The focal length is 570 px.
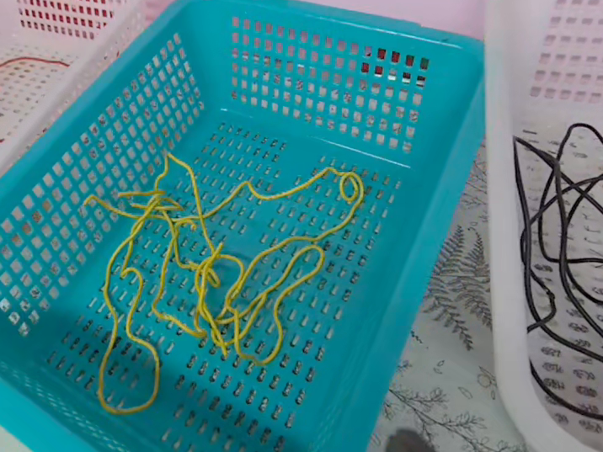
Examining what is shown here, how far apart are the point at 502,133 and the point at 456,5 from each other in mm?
203

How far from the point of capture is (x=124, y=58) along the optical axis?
422mm

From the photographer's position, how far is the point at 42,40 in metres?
0.595

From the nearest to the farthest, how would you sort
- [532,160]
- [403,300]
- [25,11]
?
1. [403,300]
2. [532,160]
3. [25,11]

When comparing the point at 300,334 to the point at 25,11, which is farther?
the point at 25,11

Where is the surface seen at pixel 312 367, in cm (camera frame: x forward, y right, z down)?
(39.0, 0.2, 8.3)

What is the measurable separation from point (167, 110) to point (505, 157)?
10.32 inches

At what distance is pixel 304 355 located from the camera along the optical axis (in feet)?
1.293

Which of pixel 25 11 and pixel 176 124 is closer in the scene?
pixel 176 124

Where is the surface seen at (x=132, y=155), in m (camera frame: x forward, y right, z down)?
(0.445, -0.139, -0.054)

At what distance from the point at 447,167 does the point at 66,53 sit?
17.52 inches

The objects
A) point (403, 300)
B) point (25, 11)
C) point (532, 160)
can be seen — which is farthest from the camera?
point (25, 11)

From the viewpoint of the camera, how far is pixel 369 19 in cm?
44.0

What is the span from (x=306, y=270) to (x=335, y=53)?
6.38 inches

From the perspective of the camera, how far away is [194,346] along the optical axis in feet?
1.301

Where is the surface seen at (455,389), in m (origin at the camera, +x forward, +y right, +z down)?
(0.390, 0.086, 0.089)

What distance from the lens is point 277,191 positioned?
475 mm

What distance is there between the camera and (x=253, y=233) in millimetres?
452

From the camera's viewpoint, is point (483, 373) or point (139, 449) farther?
point (483, 373)

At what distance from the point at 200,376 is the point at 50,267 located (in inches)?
5.08

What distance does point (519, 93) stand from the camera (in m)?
0.503

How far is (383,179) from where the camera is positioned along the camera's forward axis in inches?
18.94
